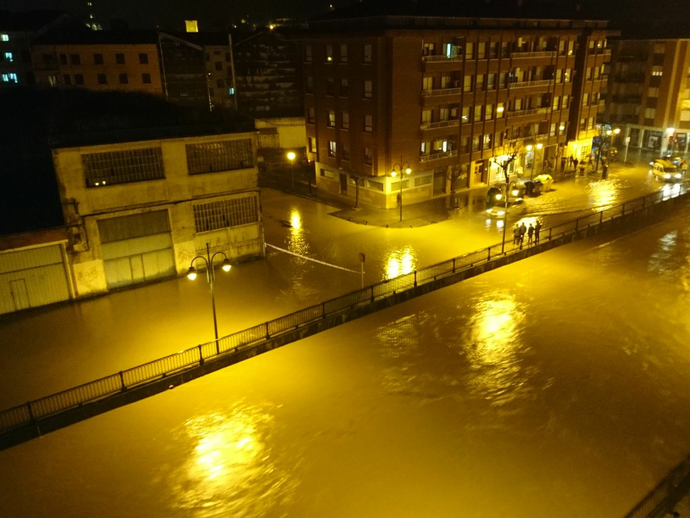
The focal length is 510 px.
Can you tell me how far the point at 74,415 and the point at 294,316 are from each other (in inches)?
352

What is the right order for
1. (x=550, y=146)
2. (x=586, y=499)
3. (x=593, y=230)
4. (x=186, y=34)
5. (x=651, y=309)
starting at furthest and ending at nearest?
(x=186, y=34)
(x=550, y=146)
(x=593, y=230)
(x=651, y=309)
(x=586, y=499)

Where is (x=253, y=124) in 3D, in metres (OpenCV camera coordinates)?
(-4.98, -7.31, 28.29)

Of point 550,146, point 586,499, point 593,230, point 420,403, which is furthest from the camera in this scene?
point 550,146

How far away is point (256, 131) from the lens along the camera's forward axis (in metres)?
28.6

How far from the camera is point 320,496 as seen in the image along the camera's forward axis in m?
14.0

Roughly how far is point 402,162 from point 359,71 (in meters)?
7.61

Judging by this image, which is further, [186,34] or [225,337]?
[186,34]

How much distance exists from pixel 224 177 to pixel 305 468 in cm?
1738

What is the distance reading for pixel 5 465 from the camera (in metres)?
15.2

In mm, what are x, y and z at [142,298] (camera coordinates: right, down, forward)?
(-9769, 1919, 25244)

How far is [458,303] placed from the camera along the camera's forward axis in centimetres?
2507

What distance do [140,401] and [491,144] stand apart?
37054 mm

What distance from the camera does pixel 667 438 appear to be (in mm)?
15816

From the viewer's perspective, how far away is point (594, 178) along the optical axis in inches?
1924

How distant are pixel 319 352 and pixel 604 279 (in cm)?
1692

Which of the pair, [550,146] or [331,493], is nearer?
[331,493]

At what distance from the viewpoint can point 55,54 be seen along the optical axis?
58.2 meters

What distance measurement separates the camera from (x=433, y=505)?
13572 mm

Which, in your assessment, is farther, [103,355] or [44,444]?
[103,355]

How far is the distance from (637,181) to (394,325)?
1473 inches

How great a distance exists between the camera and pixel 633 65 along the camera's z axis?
6587cm

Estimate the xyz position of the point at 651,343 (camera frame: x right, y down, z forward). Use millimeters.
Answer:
(12965, 3576, 21311)
